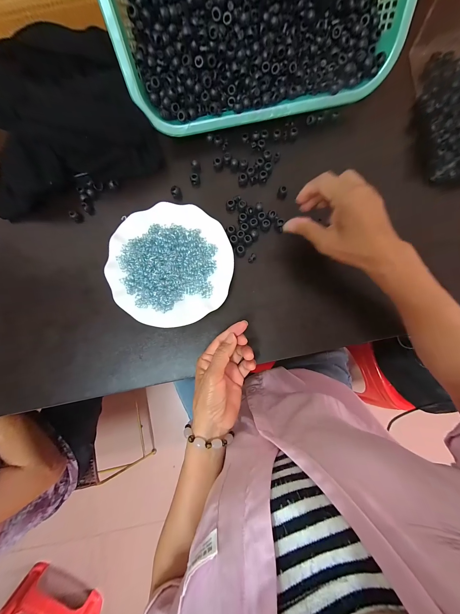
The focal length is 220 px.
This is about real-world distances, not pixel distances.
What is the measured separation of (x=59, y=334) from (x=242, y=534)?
0.353m

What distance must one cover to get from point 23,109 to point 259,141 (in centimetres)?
33.2

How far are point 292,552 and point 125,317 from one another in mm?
320

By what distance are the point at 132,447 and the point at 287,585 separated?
2.938 feet

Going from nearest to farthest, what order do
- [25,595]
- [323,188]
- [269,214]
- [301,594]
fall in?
[301,594] → [323,188] → [269,214] → [25,595]

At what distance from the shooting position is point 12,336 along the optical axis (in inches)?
13.63

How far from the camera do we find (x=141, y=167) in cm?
36.6

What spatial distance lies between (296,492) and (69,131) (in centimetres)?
51.6

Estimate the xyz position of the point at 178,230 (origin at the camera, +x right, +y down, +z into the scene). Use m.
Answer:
(-0.079, -0.118, 0.345)

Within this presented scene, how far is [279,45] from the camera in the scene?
324 millimetres

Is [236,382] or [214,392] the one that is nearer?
[214,392]

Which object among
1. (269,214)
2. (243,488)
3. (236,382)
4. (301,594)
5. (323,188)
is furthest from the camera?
(269,214)

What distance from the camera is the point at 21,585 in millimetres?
862

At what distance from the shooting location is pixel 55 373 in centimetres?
34.0

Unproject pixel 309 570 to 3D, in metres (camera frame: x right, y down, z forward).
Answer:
(0.056, 0.185, 0.157)

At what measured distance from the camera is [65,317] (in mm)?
345

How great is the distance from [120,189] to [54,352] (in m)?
0.282

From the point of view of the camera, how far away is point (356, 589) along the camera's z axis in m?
0.146

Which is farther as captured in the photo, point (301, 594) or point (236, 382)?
point (236, 382)

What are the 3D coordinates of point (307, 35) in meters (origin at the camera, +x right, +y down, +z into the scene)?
(0.116, -0.402, 0.331)

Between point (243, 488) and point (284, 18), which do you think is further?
point (284, 18)

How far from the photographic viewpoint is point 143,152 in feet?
1.175

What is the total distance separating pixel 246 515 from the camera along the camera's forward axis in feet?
0.597
